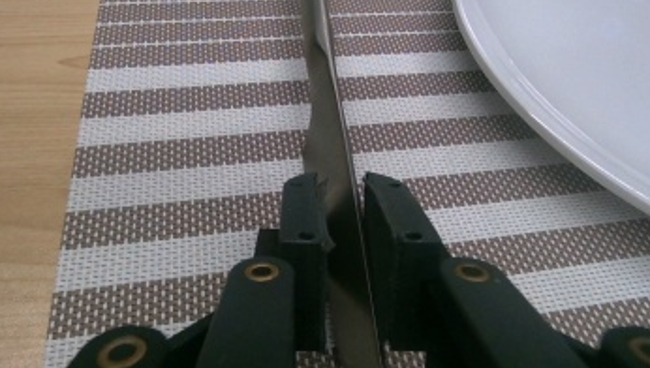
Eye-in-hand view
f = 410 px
**Question:** Please give distance of the surface at (607, 237) from the surface at (397, 126). (Unit: metres)
**Answer:** 0.071

**Question:** Distance of the surface at (6, 44) from the lens, in metres?
**Answer:** 0.139

**Question:** quick q: the surface at (397, 126) under 0.09 meters from the cam?
**Answer:** no

**Question:** Guess how far the surface at (496, 162) is from the lens. (Unit: metres)
**Answer:** 0.137

**Question:** What's the z-distance of the surface at (211, 34) from the camera, in metres?
**Answer:** 0.154

**Question:** Could you estimate how far the surface at (607, 237) is from the camera, in metres?
**Answer:** 0.126

**Question:** how far is it the surface at (6, 44) to the surface at (440, 209)
(Unit: metres)
**Answer:** 0.161

**Question:** Estimate the distance from the camera to the surface at (440, 209). (Unit: metres)
**Answer:** 0.124

